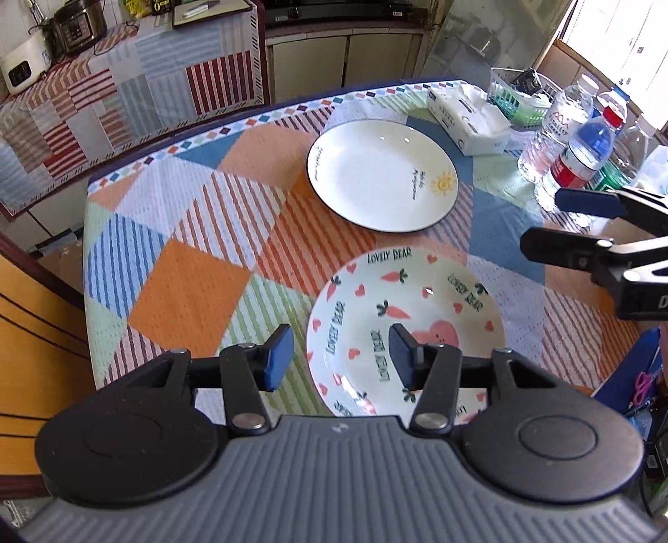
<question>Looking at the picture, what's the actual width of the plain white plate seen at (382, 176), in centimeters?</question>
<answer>20.4</answer>
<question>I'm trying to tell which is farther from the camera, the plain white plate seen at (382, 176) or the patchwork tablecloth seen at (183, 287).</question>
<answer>plain white plate</answer>
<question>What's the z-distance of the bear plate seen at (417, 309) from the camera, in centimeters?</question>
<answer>31.2</answer>
